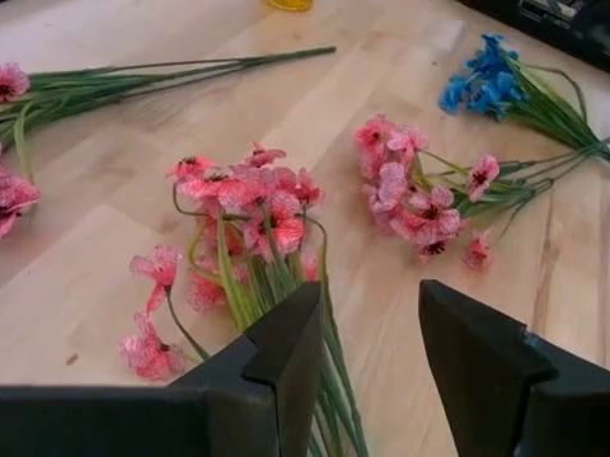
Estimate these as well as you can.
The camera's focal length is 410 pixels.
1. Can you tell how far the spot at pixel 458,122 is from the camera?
39.2 cm
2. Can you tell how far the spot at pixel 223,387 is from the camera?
5.7 cm
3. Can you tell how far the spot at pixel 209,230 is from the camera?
24.0 cm
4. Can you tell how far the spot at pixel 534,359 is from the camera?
6.2 cm
